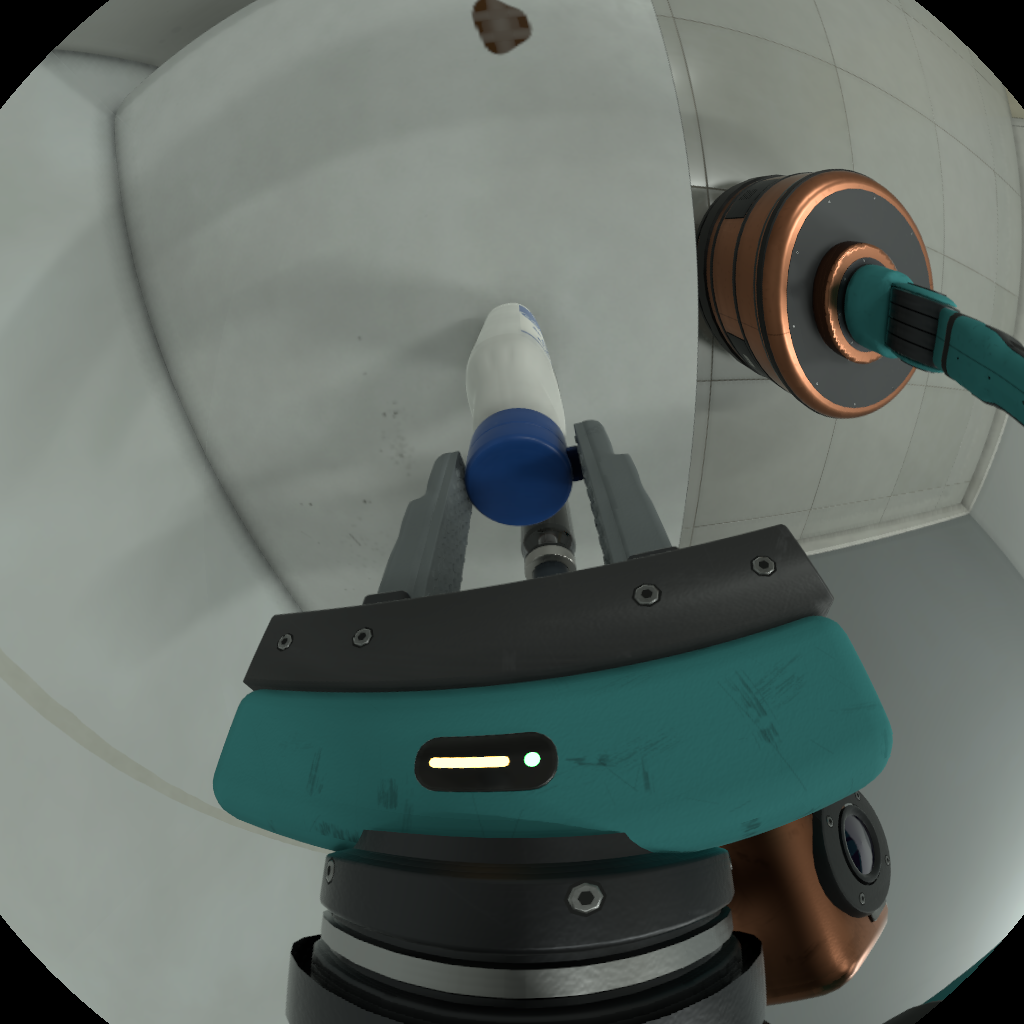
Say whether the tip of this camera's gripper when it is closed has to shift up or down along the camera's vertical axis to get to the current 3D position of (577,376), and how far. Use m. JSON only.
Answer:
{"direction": "up", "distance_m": 0.110}

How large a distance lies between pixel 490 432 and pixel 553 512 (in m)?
0.04

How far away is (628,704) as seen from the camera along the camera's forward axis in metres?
0.04

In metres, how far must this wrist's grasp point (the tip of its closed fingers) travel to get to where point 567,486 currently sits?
0.02

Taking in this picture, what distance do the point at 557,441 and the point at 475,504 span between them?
1.49 inches

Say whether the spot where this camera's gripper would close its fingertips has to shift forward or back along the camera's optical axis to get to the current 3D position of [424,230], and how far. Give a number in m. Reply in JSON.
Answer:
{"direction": "forward", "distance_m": 0.123}

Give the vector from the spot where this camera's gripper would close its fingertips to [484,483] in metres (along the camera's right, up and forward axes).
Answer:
(-0.014, -0.011, -0.012)

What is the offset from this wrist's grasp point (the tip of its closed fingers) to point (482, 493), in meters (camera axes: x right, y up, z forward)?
(-0.014, -0.014, -0.009)

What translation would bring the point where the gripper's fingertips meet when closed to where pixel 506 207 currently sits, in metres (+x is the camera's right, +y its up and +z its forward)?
(-0.008, 0.237, 0.112)

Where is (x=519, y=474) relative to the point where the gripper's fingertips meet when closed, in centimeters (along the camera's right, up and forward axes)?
(-0.1, -0.8, -1.4)

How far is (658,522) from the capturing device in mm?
88

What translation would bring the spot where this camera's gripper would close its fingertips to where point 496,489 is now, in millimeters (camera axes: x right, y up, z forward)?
(-9, -13, -10)

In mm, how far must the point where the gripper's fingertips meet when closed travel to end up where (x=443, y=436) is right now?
267

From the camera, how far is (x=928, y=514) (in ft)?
4.45

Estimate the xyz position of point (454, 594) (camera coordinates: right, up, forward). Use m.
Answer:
(-0.010, -0.015, 0.070)

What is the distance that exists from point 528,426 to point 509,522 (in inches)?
1.49

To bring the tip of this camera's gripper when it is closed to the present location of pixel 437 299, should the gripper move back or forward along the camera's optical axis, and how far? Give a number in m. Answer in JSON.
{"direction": "forward", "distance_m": 0.163}

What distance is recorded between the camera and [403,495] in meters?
0.45

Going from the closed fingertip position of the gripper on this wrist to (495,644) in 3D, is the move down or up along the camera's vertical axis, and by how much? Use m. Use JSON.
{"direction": "down", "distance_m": 0.041}

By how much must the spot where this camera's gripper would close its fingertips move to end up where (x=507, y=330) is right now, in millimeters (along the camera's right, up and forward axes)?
(-6, 70, 30)
